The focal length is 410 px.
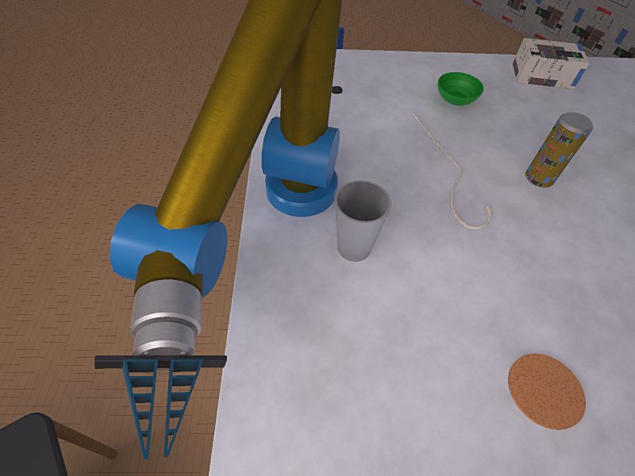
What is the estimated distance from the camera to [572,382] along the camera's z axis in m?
0.54

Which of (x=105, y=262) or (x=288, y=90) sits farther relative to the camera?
(x=105, y=262)

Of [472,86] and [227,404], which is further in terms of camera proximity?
[472,86]

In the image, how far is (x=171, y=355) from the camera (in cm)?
40.8

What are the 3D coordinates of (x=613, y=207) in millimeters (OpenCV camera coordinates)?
(534, -55, 734)

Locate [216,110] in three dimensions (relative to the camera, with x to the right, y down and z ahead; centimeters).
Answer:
(-11.3, -14.2, 45.4)

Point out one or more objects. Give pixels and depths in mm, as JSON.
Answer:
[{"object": "box", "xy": [549, 63], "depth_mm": 912}, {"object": "coaster", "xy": [547, 391], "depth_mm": 531}, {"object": "cup", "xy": [363, 208], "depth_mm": 628}, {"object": "can", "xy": [559, 149], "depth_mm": 684}]

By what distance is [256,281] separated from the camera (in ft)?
2.03

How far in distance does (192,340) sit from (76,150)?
2077 millimetres

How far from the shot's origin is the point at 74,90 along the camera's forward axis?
7.823 feet

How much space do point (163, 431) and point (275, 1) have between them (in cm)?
133.5

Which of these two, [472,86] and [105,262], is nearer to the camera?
[472,86]

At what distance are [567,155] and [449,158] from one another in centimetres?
19.6

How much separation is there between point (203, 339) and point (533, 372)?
3.999 ft

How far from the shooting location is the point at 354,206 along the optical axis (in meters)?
0.63

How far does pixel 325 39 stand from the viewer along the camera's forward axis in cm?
51.5

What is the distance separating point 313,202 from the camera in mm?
671

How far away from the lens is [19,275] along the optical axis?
5.403ft
